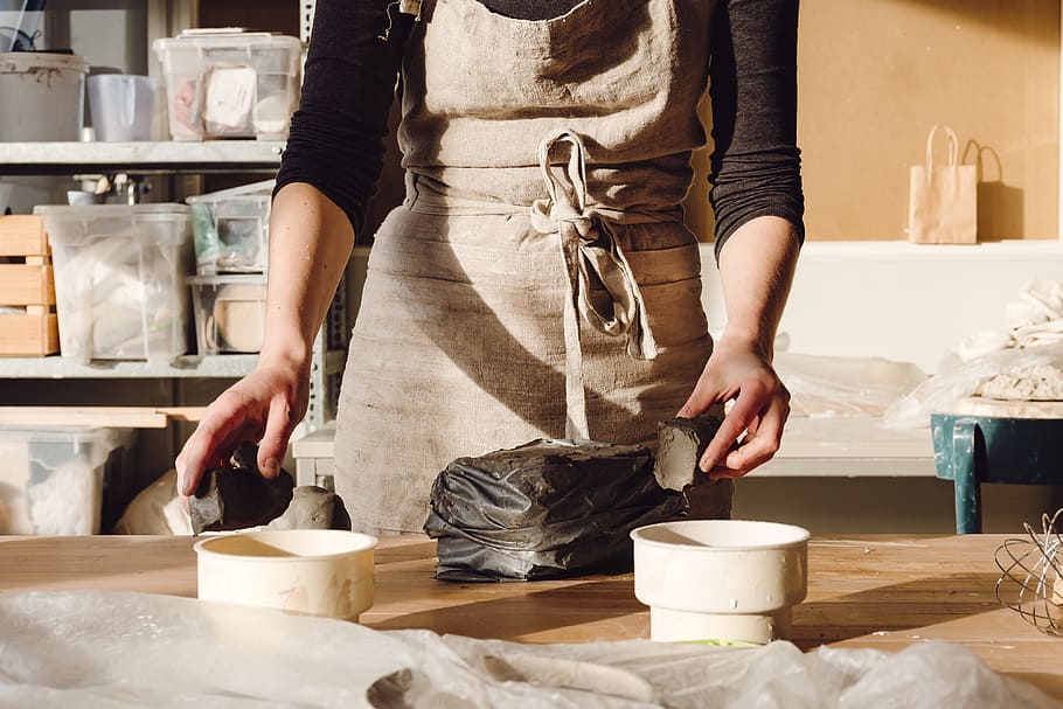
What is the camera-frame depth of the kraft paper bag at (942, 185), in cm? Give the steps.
Edge pixels: (943, 125), (942, 245)
Real span across the line of sight ≈ 30.0 cm
Span in pixels = √((943 - 942)² + (245 - 125)²) = 120 px
Focal length ≈ 1210 px
Depth = focal length × real span / span in pixels = 1210 × 30.0 / 120 = 302.5 cm
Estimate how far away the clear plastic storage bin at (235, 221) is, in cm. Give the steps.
Edge pixels: (231, 188), (231, 273)
Real span across the line of sight ≈ 18.8 cm
Span in pixels = 273 - 188 = 85 px
Depth = focal length × real span / span in pixels = 1210 × 18.8 / 85 = 267.6 cm
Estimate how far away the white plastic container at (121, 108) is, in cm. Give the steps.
Edge pixels: (88, 102), (155, 102)
Real span across the line of sight ≈ 14.7 cm
Span in pixels = 155 - 88 = 67 px
Depth = focal length × real span / span in pixels = 1210 × 14.7 / 67 = 265.5 cm
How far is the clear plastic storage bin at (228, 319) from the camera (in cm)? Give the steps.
Edge pixels: (228, 274), (228, 354)
Real span across the line of sight ≈ 17.5 cm
Span in pixels = 354 - 274 = 80 px
Depth = focal length × real span / span in pixels = 1210 × 17.5 / 80 = 264.7 cm
